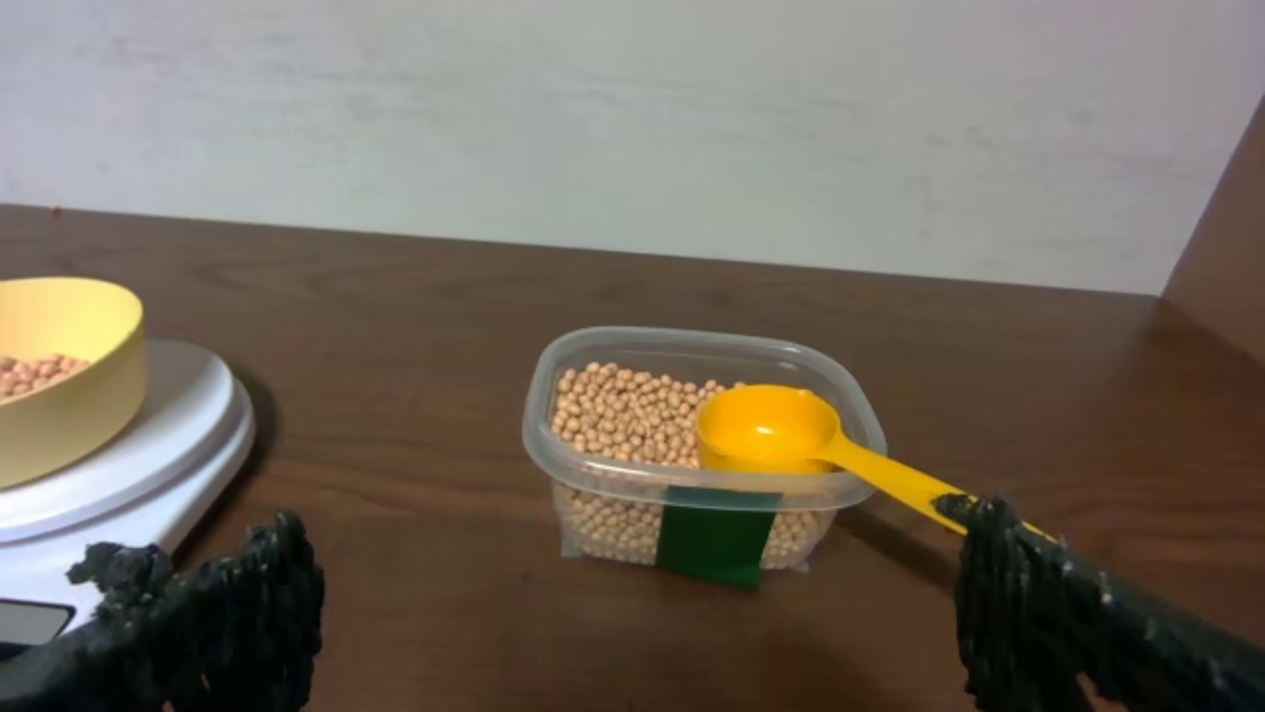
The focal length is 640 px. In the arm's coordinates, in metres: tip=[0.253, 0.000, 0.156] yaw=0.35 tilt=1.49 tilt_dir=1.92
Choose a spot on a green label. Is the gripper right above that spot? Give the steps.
Green label: pixel (716, 542)
Where the gripper would land: below the image
Offset right in the image ≈ 0.046 m
Offset up in the image ≈ 0.140 m
Image right, in the arm's axes = (cos(yaw), sin(yaw)) = (cos(0.35), sin(0.35)) = (0.939, 0.343)
Image up, in the arm's axes = (-sin(yaw), cos(yaw)) = (-0.343, 0.939)
Move = offset right × image right + offset up × image up = 0.046 × (0.939, 0.343) + 0.140 × (-0.343, 0.939) = (-0.005, 0.147) m
Target = tip + move = (0.253, 0.000) + (-0.005, 0.147) = (0.248, 0.147) m
Distance to move = √((-0.005)² + 0.147²) = 0.147 m
Lined up (within 0.02 m)? 0.147 ≥ 0.02, so no
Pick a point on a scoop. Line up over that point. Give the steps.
Scoop: pixel (777, 428)
Where the gripper would land: below the image
Offset right in the image ≈ 0.079 m
Offset up in the image ≈ 0.194 m
Image right, in the arm's axes = (cos(yaw), sin(yaw)) = (cos(0.35), sin(0.35)) = (0.939, 0.343)
Image up, in the arm's axes = (-sin(yaw), cos(yaw)) = (-0.343, 0.939)
Move = offset right × image right + offset up × image up = 0.079 × (0.939, 0.343) + 0.194 × (-0.343, 0.939) = (0.008, 0.209) m
Target = tip + move = (0.253, 0.000) + (0.008, 0.209) = (0.261, 0.209) m
Distance to move = √(0.008² + 0.209²) = 0.209 m
Lined up already (within 0.02 m)? 0.209 ≥ 0.02, so no
